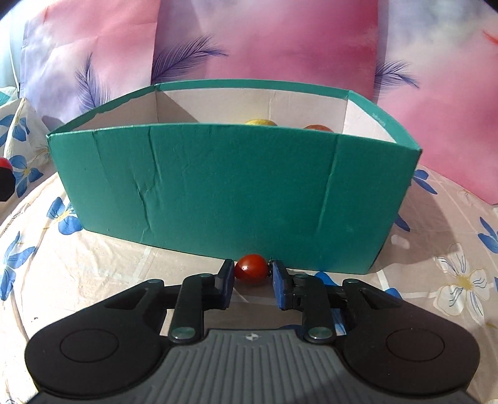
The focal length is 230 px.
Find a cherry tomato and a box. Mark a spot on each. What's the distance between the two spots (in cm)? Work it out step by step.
Cherry tomato: pixel (251, 268), depth ~ 14.9 cm
Box: pixel (165, 166), depth ~ 13.2 cm
Difference in the image plane ~ 8.4 cm
Depth difference = 14.9 - 13.2 = 1.7 cm
Total distance = sqrt(difference in the image plane**2 + depth difference**2) = sqrt(8.4**2 + 1.7**2) = 8.6 cm
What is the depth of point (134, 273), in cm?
16.8
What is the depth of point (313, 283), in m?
0.088
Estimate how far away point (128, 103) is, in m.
0.248
